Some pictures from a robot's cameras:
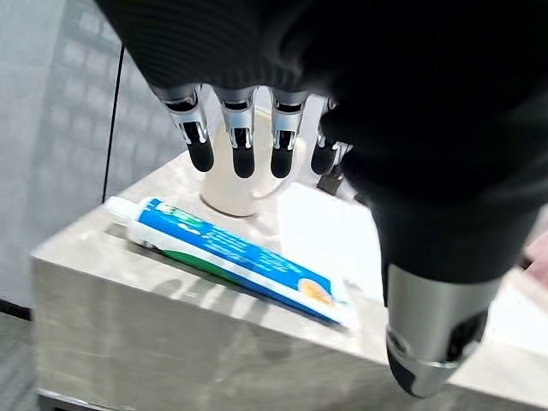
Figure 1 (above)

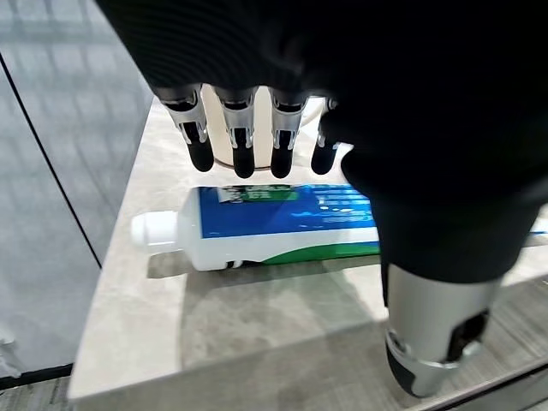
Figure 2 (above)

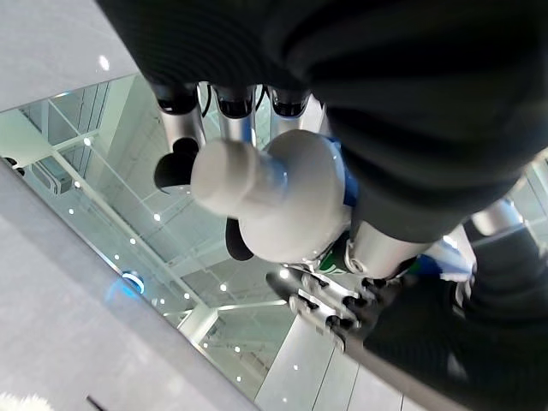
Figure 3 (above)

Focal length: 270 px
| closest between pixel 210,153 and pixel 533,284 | Pixel 210,153 |
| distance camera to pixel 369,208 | 9.3 cm |
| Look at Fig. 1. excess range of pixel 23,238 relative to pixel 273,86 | 63.4 cm |
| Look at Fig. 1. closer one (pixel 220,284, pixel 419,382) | Pixel 419,382 |
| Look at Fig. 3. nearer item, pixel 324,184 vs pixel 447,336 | Pixel 324,184 |
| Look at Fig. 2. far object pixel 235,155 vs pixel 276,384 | Pixel 235,155 |
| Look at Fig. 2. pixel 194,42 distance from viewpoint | 5.9 cm |
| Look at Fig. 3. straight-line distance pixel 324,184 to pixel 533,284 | 11.1 cm |
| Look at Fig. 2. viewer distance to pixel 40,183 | 49.4 cm |
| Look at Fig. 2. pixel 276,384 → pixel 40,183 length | 58.5 cm |
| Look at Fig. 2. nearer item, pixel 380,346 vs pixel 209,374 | Pixel 209,374 |
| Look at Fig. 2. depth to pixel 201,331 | 11.5 cm |
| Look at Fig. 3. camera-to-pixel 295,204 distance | 11.5 cm |
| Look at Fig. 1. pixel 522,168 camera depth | 5.1 cm |
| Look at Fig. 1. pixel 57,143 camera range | 61.7 cm |
